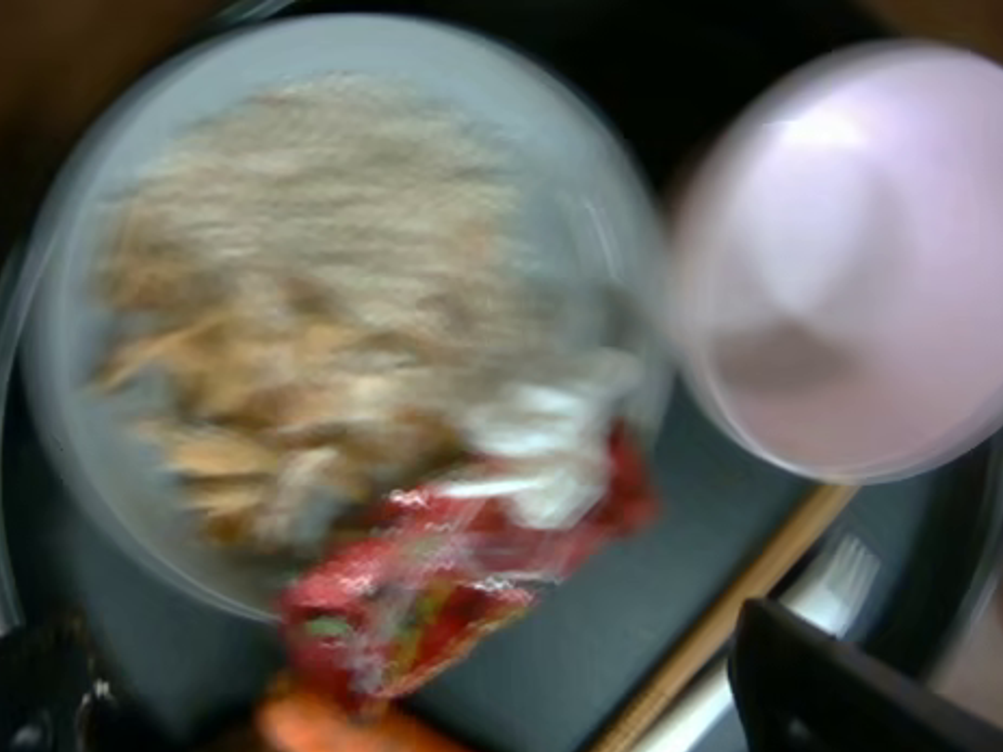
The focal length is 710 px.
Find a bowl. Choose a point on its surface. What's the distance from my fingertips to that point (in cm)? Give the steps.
Where the fingertips would meet: at (410, 641), depth ≈ 9.5 cm
Bowl: at (884, 248), depth ≈ 24.2 cm
Ahead = object depth - fingertip depth = 24.2 - 9.5 = 14.7 cm
Right of the fingertips ≈ 16.4 cm
Down from the fingertips ≈ -8.4 cm
Straight-line distance = sqrt(ahead^2 + right^2 + down^2) = sqrt(14.7^2 + 16.4^2 + (-8.4)^2) = 23.6 cm
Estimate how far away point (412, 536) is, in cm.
21.6
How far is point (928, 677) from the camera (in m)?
0.278
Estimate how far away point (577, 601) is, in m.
0.268
